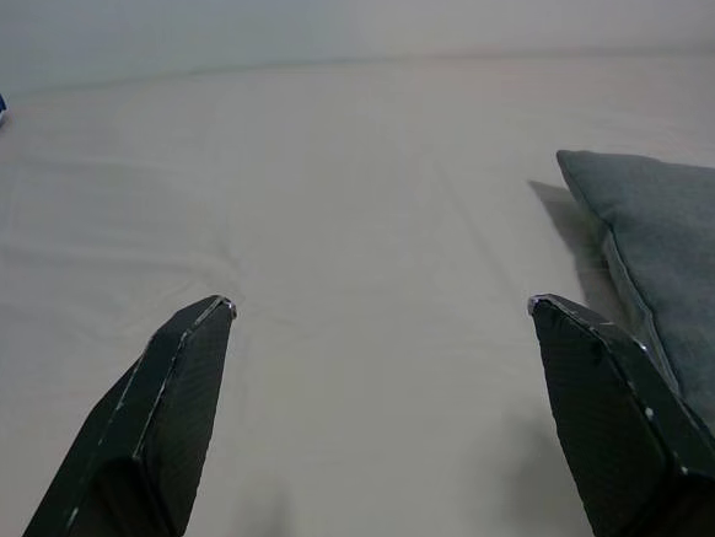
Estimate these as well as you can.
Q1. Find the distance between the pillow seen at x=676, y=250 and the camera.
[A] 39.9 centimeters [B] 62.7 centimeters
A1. A

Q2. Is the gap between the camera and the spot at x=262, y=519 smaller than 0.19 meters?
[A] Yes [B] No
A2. B

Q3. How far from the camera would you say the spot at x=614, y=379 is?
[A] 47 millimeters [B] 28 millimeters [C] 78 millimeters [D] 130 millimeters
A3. C

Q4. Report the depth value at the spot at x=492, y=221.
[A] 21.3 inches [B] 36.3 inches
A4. A

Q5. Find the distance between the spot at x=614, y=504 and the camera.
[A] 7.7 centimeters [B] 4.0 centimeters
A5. A

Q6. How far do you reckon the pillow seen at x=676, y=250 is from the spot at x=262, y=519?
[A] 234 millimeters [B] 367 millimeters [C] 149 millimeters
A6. B

